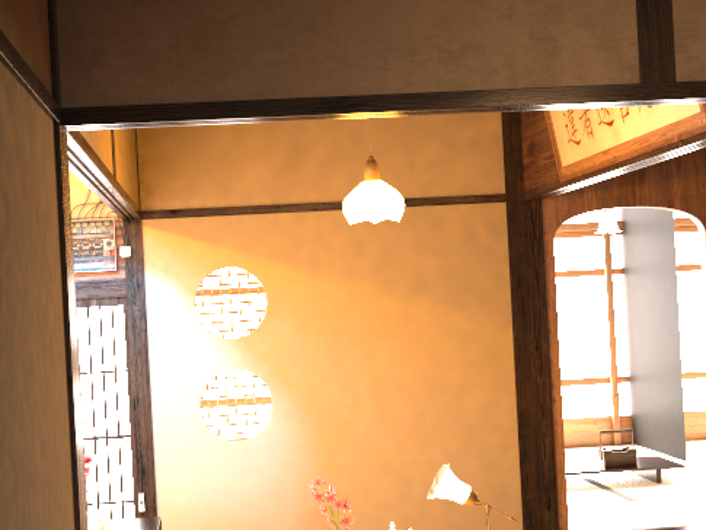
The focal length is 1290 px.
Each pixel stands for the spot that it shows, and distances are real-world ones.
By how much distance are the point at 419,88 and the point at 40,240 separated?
1.21 m

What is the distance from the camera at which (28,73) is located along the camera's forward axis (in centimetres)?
294

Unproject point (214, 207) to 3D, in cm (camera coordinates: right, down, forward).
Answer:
(-81, -33, 749)

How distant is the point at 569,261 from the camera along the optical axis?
16384 mm

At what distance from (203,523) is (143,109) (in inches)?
169

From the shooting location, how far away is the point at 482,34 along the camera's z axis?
372cm

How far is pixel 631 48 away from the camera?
3.77m

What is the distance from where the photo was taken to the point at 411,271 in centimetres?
761

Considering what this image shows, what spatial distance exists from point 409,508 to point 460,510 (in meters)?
0.30

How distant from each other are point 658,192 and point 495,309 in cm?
120

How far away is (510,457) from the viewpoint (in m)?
7.63

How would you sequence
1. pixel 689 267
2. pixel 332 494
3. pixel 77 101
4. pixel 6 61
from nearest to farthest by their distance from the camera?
pixel 6 61, pixel 77 101, pixel 332 494, pixel 689 267

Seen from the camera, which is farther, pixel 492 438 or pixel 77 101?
pixel 492 438

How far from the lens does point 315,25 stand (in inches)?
144

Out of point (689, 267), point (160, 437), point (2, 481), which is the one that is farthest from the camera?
point (689, 267)

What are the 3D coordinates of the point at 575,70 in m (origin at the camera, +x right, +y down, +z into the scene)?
(0.64, -0.56, 3.75)

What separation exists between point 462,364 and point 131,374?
193 centimetres

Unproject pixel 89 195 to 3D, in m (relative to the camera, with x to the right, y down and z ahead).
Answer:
(-1.52, -0.40, 7.42)

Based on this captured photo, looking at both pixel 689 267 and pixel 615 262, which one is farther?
pixel 615 262

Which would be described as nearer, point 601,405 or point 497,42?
point 497,42

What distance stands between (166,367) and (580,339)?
9723 mm

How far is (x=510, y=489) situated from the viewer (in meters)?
7.63

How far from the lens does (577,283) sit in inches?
644
